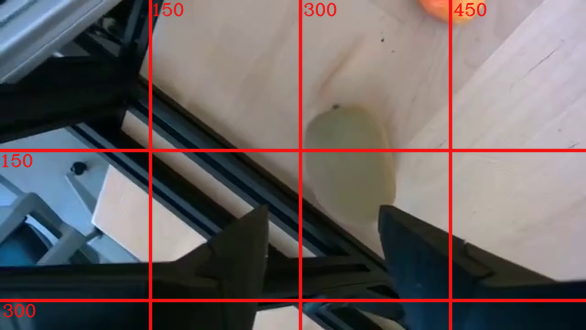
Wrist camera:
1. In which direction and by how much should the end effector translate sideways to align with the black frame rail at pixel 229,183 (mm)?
left by 57 mm
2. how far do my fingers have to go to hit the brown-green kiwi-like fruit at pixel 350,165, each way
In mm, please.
right by 19 mm, then up by 1 mm, then forward by 50 mm
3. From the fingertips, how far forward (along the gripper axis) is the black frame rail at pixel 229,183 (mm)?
99 mm
